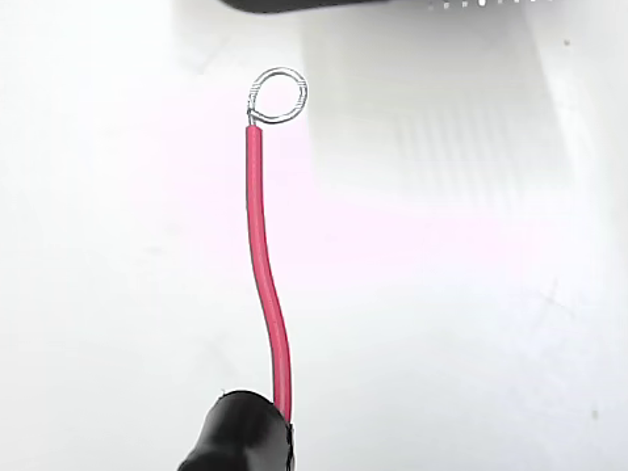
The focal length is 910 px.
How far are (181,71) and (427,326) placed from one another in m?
0.143

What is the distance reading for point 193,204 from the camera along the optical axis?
321mm

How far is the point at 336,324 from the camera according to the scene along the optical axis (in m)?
0.292

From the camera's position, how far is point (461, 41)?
1.108ft

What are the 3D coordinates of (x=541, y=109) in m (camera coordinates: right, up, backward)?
(0.082, 0.046, -0.319)

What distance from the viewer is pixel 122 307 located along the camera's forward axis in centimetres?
30.6

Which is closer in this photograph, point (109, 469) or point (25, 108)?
point (109, 469)

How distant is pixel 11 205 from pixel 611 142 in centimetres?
22.6

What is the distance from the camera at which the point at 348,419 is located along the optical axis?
0.909 ft

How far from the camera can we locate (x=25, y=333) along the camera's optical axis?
306 mm

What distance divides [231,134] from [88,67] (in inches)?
2.99

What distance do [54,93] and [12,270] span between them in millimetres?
80

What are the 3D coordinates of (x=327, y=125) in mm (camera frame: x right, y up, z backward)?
(5, 40, -328)

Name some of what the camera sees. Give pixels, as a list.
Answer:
- red wire (260,260)
- small silver ring terminal (277,96)

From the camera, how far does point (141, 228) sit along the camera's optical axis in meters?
0.319

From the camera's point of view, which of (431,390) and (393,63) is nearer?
(431,390)

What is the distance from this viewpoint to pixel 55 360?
0.300 m
